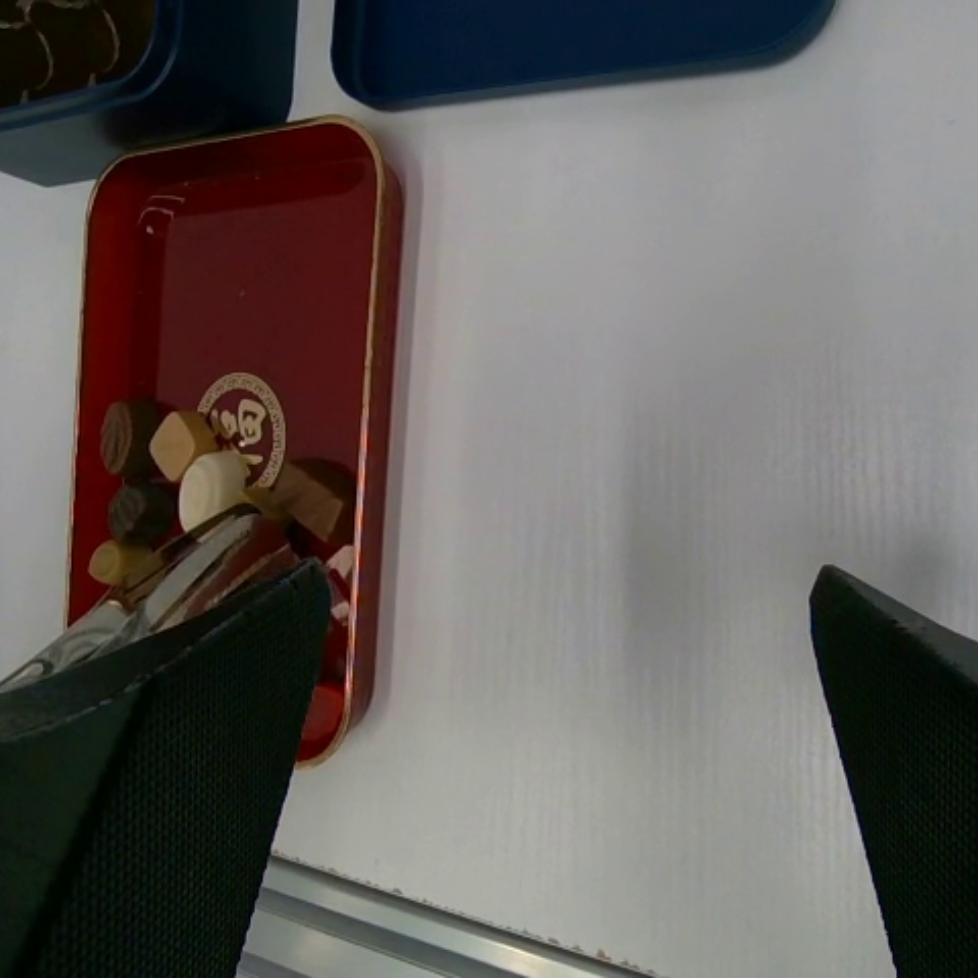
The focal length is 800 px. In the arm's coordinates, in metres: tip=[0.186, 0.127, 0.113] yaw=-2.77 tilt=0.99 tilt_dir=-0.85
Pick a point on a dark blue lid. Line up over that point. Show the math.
Dark blue lid: at (404, 51)
Going straight down, the gripper lands at: (730, 556)
Gap right in the image ≈ -0.121 m
Gap up in the image ≈ 0.183 m
Image right, in the arm's axes = (cos(yaw), sin(yaw)) = (cos(-2.77), sin(-2.77)) = (-0.932, -0.363)
Image up, in the arm's axes = (-sin(yaw), cos(yaw)) = (0.363, -0.932)
Move = gap right * image right + gap up * image up = -0.121 * (-0.932, -0.363) + 0.183 * (0.363, -0.932) = (0.179, -0.127) m
Target = tip + move = (0.186, 0.127) + (0.179, -0.127) = (0.365, 0.000) m
Distance to move = sqrt(0.179^2 + (-0.127)^2) = 0.219 m
Already lined up (within 0.02 m)? 0.219 >= 0.02, so no
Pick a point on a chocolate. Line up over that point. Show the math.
Chocolate: at (127, 428)
Going straight down, the gripper lands at: (730, 556)
Gap right in the image ≈ -0.258 m
Gap up in the image ≈ 0.048 m
Image right, in the arm's axes = (cos(yaw), sin(yaw)) = (cos(-2.77), sin(-2.77)) = (-0.932, -0.363)
Image up, in the arm's axes = (-sin(yaw), cos(yaw)) = (0.363, -0.932)
Move = gap right * image right + gap up * image up = -0.258 * (-0.932, -0.363) + 0.048 * (0.363, -0.932) = (0.258, 0.049) m
Target = tip + move = (0.186, 0.127) + (0.258, 0.049) = (0.444, 0.176) m
Distance to move = sqrt(0.258^2 + 0.049^2) = 0.263 m
Already lined up (within 0.02 m)? 0.263 >= 0.02, so no
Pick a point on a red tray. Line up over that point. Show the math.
Red tray: at (241, 255)
Going straight down, the gripper lands at: (730, 556)
Gap right in the image ≈ -0.206 m
Gap up in the image ≈ 0.120 m
Image right, in the arm's axes = (cos(yaw), sin(yaw)) = (cos(-2.77), sin(-2.77)) = (-0.932, -0.363)
Image up, in the arm's axes = (-sin(yaw), cos(yaw)) = (0.363, -0.932)
Move = gap right * image right + gap up * image up = -0.206 * (-0.932, -0.363) + 0.120 * (0.363, -0.932) = (0.236, -0.037) m
Target = tip + move = (0.186, 0.127) + (0.236, -0.037) = (0.422, 0.090) m
Distance to move = sqrt(0.236^2 + (-0.037)^2) = 0.239 m
Already lined up (within 0.02 m)? 0.239 >= 0.02, so no
